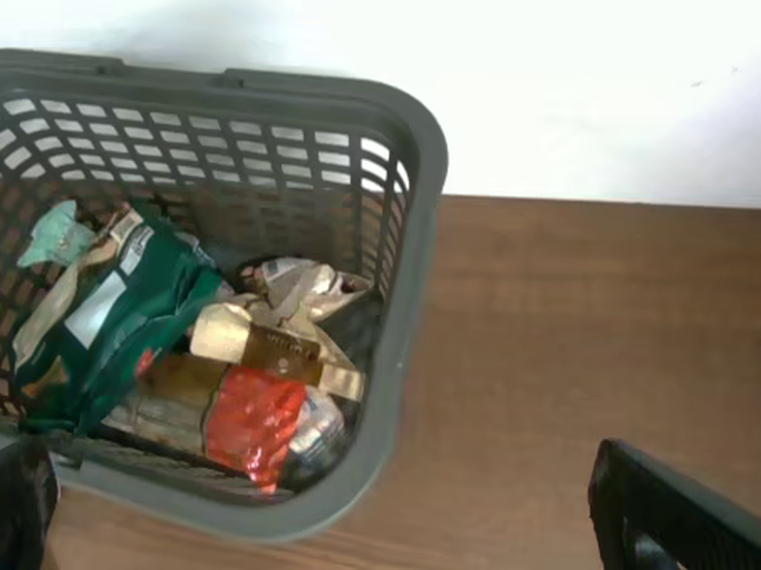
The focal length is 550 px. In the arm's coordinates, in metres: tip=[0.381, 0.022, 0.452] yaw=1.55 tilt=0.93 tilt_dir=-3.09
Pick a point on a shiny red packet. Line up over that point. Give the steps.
Shiny red packet: pixel (252, 419)
Spot straight below the gripper: (377, 542)
Error right in the picture ≈ -0.097 m
Error up in the picture ≈ 0.088 m
Picture right, in the arm's axes = (cos(yaw), sin(yaw)) = (cos(1.55), sin(1.55)) = (0.021, 1.000)
Picture up, in the arm's axes = (-sin(yaw), cos(yaw)) = (-1.000, 0.021)
Move = error right * picture right + error up * picture up = -0.097 * (0.021, 1.000) + 0.088 * (-1.000, 0.021) = (-0.090, -0.095) m
Goal = tip + move = (0.381, 0.022) + (-0.090, -0.095) = (0.291, -0.073) m
Distance to move = sqrt((-0.090)^2 + (-0.095)^2) = 0.131 m
Lined up to begin with (within 0.02 m)? 0.131 >= 0.02, so no
